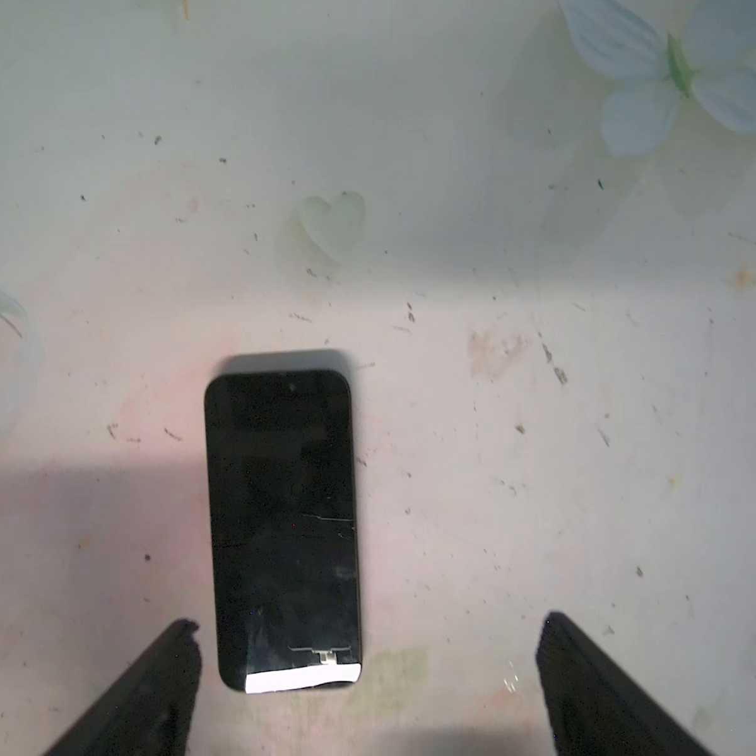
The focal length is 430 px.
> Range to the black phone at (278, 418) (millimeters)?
Around 208 mm.
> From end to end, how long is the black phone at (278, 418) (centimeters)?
Roughly 14.8 cm.
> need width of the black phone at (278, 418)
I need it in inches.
About 2.8 in.
